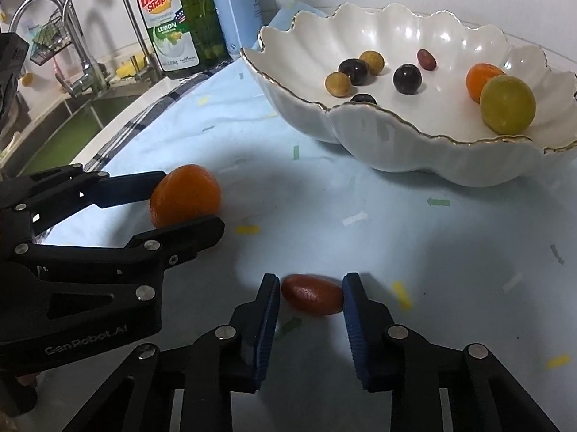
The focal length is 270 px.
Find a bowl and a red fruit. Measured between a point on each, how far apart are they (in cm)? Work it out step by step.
Bowl: pixel (440, 151), depth ≈ 10.2 cm
Red fruit: pixel (313, 300), depth ≈ 11.4 cm
Offset in the image plane ≈ 8.2 cm
Depth offset = 11.4 - 10.2 = 1.2 cm
Distance = √(offset in the image plane² + depth offset²) = √(8.2² + 1.2²) = 8.3 cm
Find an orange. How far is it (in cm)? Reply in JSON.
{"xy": [185, 195], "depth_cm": 13.6}
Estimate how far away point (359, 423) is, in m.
0.084
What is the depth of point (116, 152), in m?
0.234
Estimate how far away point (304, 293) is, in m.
0.116
